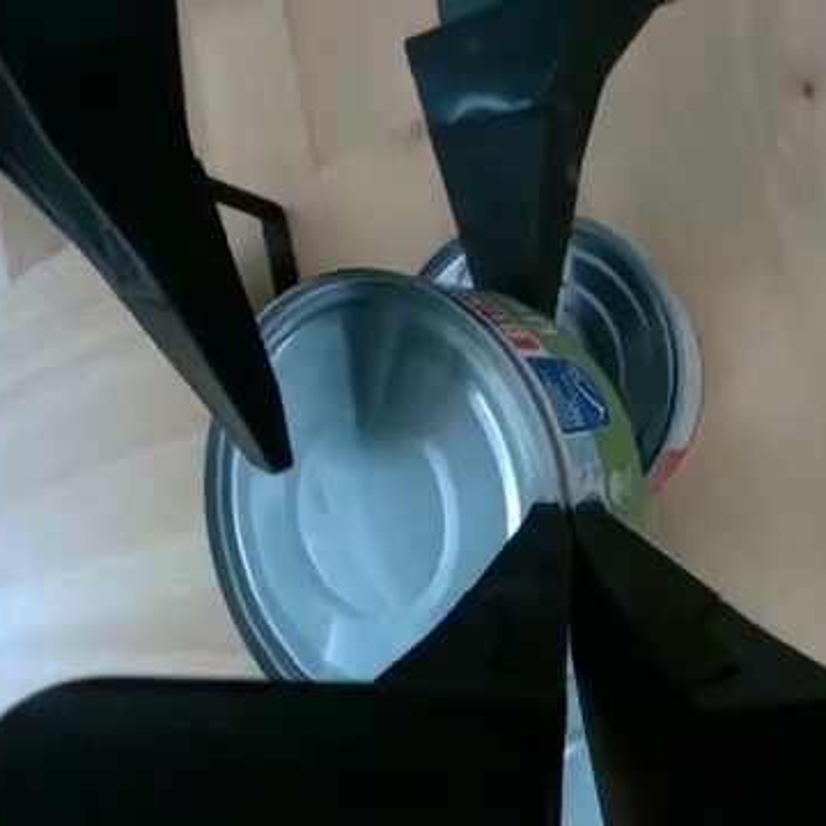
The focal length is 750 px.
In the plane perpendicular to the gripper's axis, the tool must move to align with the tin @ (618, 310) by 2cm to the right and 2cm up.
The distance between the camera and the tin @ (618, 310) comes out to 18cm.
